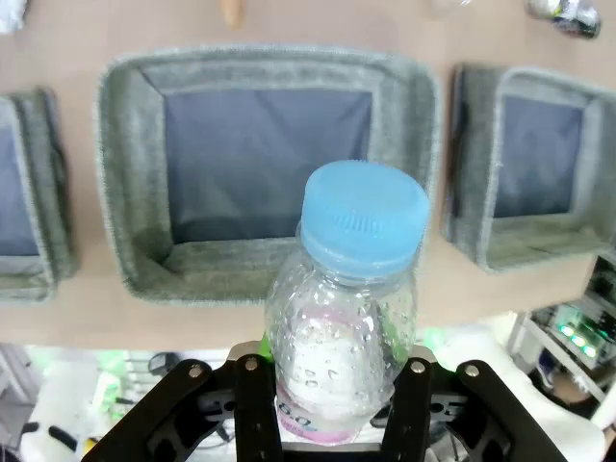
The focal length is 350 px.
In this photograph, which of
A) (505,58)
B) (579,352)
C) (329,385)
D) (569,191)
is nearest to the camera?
(329,385)

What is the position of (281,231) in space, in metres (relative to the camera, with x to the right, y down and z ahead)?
(-0.032, -0.005, 0.371)

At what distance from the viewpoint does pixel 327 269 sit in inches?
3.39

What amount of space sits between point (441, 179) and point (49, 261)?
0.434 metres

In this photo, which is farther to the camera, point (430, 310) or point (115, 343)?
point (430, 310)

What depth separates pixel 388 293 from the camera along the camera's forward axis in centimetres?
9.0

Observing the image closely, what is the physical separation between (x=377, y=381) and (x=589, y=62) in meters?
0.560

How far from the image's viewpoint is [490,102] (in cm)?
28.1

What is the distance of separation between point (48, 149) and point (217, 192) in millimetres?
186

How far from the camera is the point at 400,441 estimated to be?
0.245 ft

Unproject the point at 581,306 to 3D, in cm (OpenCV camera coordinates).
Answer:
(132.0, 34.5, 132.1)

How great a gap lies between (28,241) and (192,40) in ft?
0.974

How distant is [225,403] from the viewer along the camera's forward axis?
0.105 m

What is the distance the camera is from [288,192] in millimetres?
356

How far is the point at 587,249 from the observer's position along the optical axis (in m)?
0.382

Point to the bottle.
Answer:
(351, 289)

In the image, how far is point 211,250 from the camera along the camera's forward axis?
0.362 m
